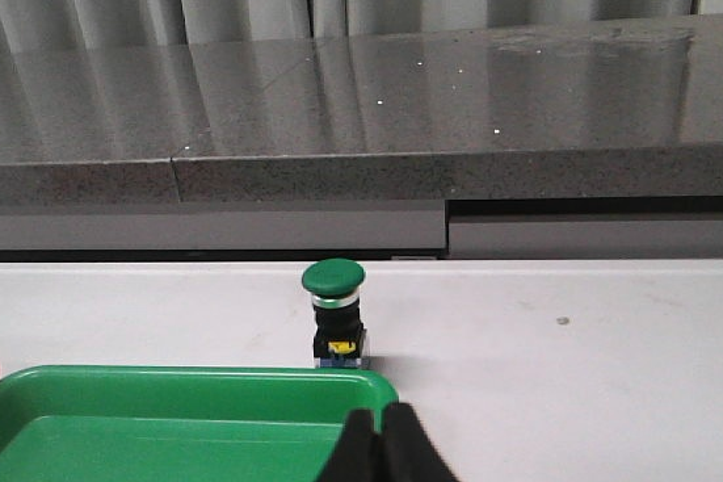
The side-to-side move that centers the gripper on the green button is 2.9 centimetres to the left.
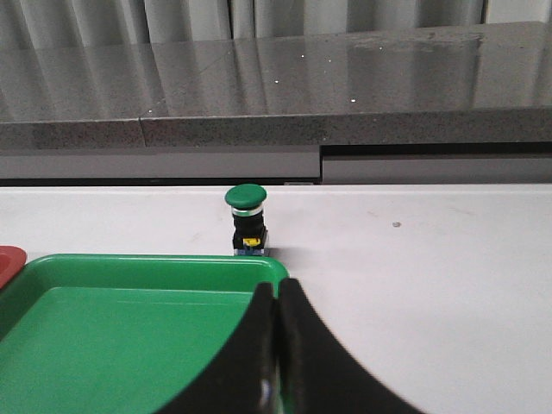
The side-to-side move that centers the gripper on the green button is 2.9 centimetres to the left.
